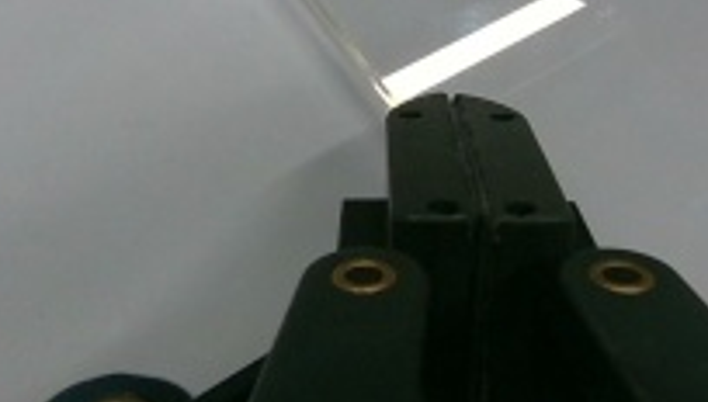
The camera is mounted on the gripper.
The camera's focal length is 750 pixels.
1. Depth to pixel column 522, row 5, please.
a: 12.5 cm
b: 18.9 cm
a: 12.5 cm
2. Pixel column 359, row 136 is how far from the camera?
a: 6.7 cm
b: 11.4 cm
b: 11.4 cm
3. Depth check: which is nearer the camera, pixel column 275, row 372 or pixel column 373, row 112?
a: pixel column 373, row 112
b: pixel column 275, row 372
b: pixel column 275, row 372
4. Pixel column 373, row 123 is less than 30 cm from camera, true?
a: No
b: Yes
b: Yes
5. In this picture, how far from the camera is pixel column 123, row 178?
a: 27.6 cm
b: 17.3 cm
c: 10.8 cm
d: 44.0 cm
c: 10.8 cm
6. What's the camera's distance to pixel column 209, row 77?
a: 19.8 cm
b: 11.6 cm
b: 11.6 cm
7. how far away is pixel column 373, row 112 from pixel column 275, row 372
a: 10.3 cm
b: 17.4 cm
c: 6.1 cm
c: 6.1 cm
